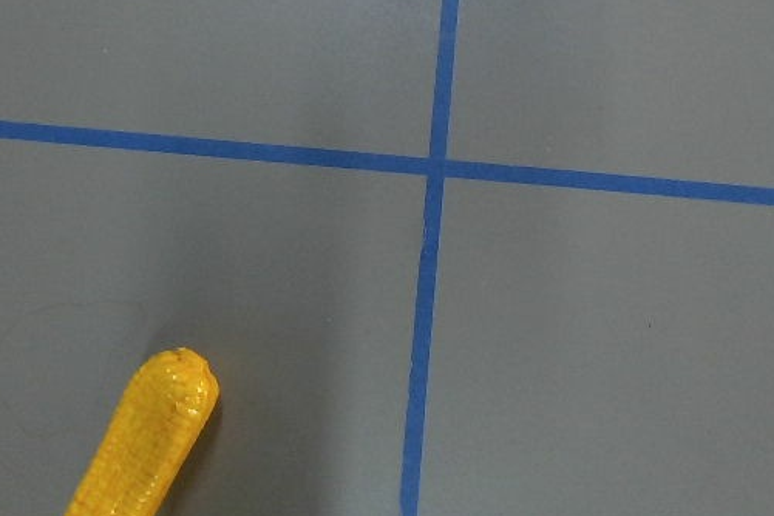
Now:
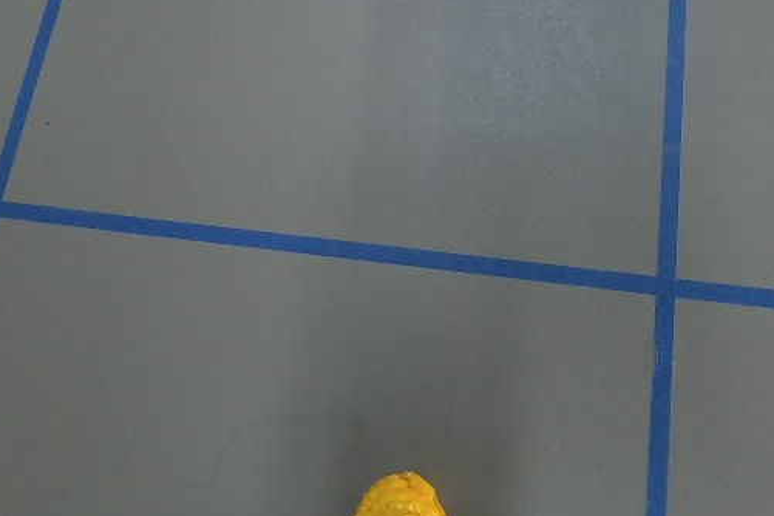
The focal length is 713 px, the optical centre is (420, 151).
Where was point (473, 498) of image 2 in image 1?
[250, 369]
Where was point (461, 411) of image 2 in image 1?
[239, 291]
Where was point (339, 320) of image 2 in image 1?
[118, 210]
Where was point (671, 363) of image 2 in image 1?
[438, 238]
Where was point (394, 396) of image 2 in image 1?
[174, 279]
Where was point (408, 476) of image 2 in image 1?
[180, 351]
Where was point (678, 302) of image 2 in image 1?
[447, 181]
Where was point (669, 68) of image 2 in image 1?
out of view
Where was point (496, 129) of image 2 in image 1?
[278, 18]
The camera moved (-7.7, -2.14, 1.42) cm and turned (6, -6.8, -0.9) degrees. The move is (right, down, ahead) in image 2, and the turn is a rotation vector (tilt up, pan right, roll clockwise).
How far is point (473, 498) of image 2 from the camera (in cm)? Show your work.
In image 1: (250, 369)
Lens distortion: small
Corrected for the turn = (250, 369) rotated by (-6, 6.8, 0.9) degrees = (329, 446)
Shift in x = 329 - 473 = -144 px
Pixels from centre = 329 - 420 = -91 px
Depth = (focal length * move right - pixels from centre * move ahead) / shift = (713 * (-7.7) - (-91) * 1.42) / (-144) = (-5490.1 - (-129.22)) / (-144) = -5360.88 / (-144) = 37.2 cm
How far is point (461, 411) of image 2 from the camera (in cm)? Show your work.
In image 1: (239, 291)
Lens distortion: small
Corrected for the turn = (239, 291) rotated by (-6, 6.8, 0.9) degrees = (321, 364)
Shift in x = 321 - 461 = -140 px
Pixels from centre = 321 - 420 = -99 px
Depth = (focal length * move right - pixels from centre * move ahead) / shift = (713 * (-7.7) - (-99) * 1.42) / (-140) = (-5490.1 - (-140.58)) / (-140) = -5349.52 / (-140) = 38.2 cm
